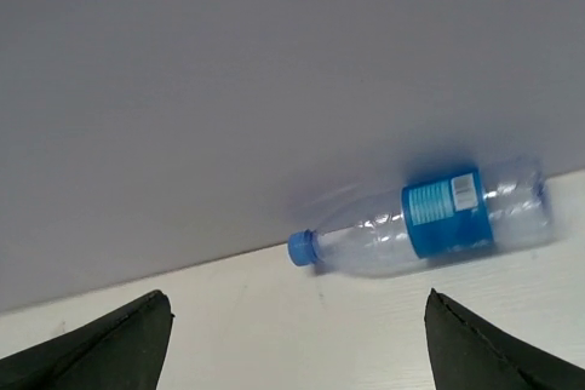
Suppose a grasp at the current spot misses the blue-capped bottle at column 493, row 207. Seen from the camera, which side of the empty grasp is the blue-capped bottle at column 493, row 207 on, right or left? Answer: Right.
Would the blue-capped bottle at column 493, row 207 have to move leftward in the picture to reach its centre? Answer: Yes.
